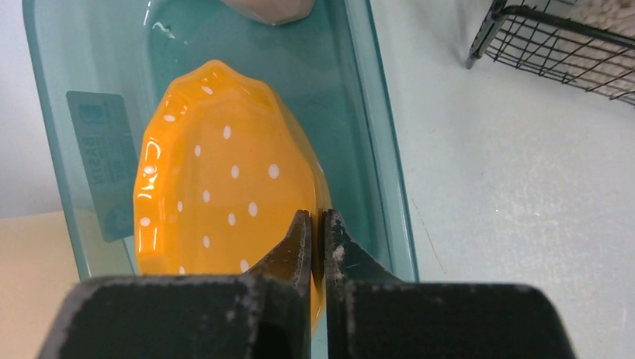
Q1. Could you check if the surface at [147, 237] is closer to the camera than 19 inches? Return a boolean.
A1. True

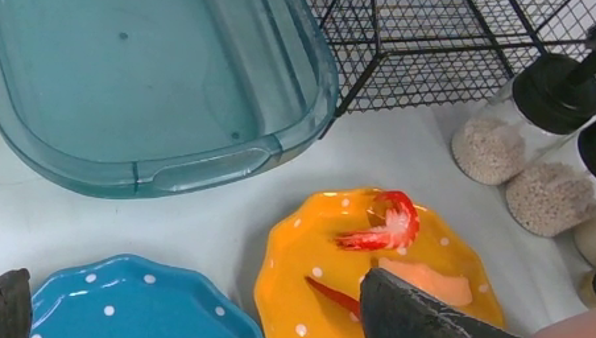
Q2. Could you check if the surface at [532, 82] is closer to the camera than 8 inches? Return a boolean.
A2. False

